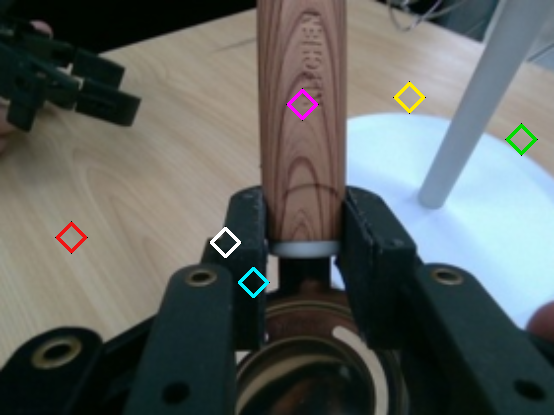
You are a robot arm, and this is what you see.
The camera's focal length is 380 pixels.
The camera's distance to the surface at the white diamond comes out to 76 millimetres.
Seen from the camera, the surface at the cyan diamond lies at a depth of 76 millimetres.
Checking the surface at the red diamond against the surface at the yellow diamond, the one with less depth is the surface at the red diamond.
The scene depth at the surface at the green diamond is 335 millimetres.
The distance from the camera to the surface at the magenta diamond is 94 millimetres.
